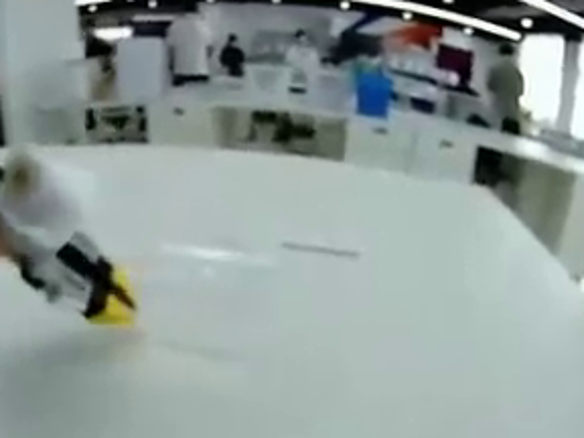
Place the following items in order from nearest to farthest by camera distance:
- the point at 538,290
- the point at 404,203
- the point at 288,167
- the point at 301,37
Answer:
the point at 538,290 < the point at 404,203 < the point at 288,167 < the point at 301,37

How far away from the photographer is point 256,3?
4618 millimetres

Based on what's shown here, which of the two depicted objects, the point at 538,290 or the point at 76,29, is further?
the point at 76,29

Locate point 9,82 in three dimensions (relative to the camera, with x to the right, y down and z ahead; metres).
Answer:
(-1.559, -0.881, 2.017)

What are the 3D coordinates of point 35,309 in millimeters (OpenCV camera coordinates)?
(-291, 98, 419)

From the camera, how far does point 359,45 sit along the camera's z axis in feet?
15.849

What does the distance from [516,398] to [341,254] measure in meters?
0.339

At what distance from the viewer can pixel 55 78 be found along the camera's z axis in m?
2.353

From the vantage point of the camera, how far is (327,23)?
474.8 centimetres

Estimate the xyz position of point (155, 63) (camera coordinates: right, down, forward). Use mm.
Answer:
(-731, -919, 2278)

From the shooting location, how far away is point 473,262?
0.697 meters

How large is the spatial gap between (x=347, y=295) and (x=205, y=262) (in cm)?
19.5

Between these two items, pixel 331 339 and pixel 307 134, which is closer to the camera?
pixel 331 339

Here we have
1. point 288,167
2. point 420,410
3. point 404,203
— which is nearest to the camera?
point 420,410

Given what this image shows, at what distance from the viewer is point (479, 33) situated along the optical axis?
4746 millimetres

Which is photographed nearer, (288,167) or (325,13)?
(288,167)

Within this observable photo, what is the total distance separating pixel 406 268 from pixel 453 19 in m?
5.257

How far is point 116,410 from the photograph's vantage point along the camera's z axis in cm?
30.6

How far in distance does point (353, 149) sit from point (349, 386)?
2161 mm

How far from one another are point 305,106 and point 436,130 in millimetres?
790

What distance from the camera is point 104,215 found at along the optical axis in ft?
2.301

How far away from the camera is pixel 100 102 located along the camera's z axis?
2.303 m

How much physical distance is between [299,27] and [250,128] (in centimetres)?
152.8
